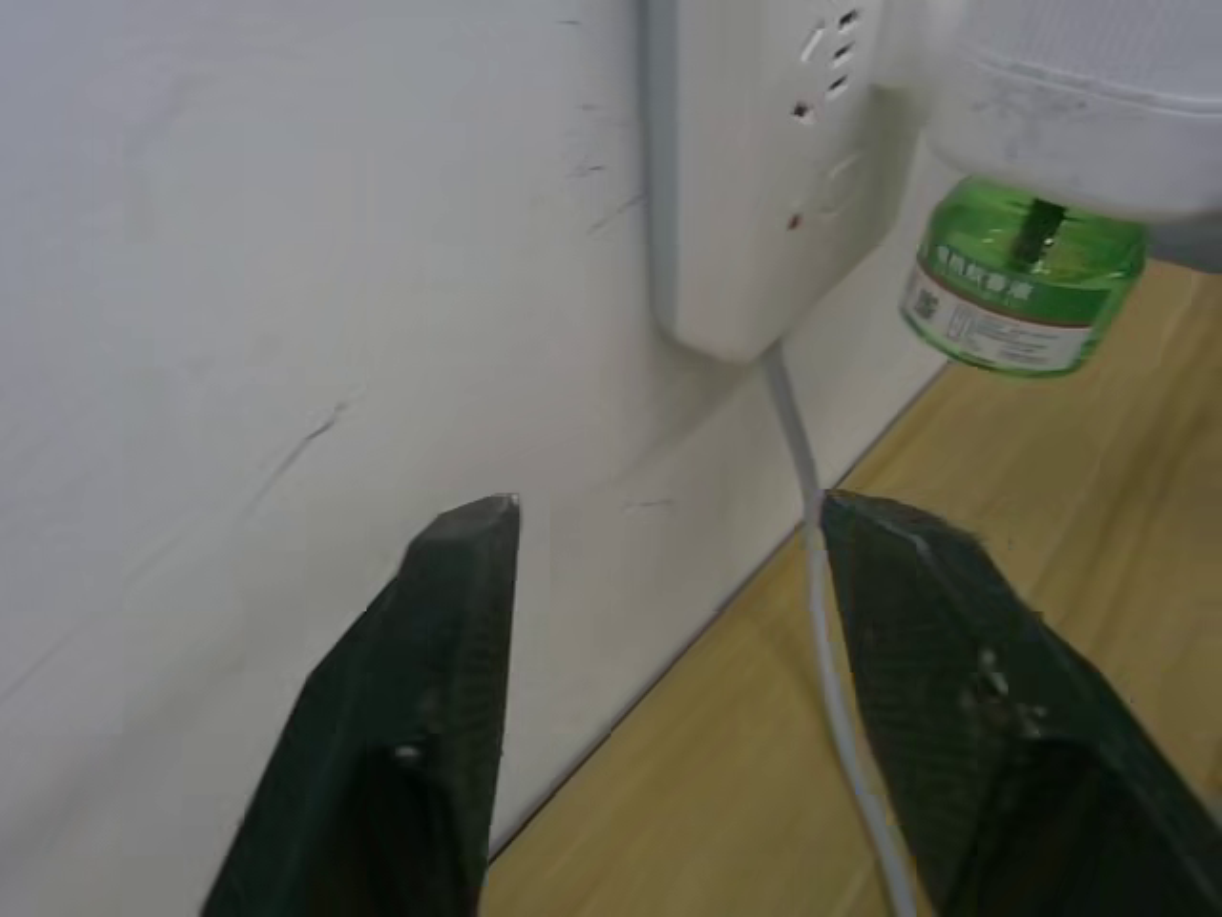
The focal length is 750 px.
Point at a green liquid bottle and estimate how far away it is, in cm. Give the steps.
Location: (1026, 274)
Endpoints: (917, 254), (1116, 312)
Size in the image = sqrt((1116 - 917)**2 + (312 - 254)**2) = 207 px
Physical size ~ 4.4 cm
Distance = focal length * physical size / size in the image = 750 * 4.4 / 207 = 15.9 cm
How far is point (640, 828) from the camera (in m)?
0.250
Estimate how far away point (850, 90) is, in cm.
16.0
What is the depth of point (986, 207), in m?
0.158
